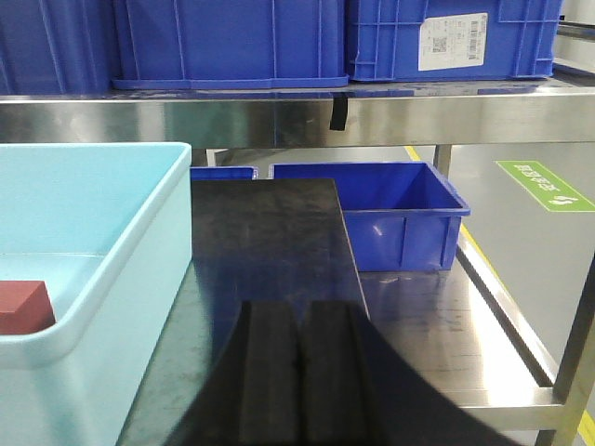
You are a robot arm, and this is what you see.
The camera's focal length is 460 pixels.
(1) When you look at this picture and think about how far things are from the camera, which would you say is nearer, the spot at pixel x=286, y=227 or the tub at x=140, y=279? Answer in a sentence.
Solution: Out of the spot at pixel x=286, y=227 and the tub at x=140, y=279, closest to the camera is the tub at x=140, y=279.
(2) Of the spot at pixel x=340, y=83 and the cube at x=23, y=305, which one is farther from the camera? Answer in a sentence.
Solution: In terms of distance to the camera, between the cube at x=23, y=305 and the spot at pixel x=340, y=83 the larger belongs to the spot at pixel x=340, y=83.
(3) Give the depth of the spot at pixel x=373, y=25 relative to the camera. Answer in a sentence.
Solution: The photo places the spot at pixel x=373, y=25 at a depth of 67.0 centimeters.
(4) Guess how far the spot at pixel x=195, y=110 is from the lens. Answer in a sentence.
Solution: The estimated depth of the spot at pixel x=195, y=110 from the camera is 52.9 centimeters.
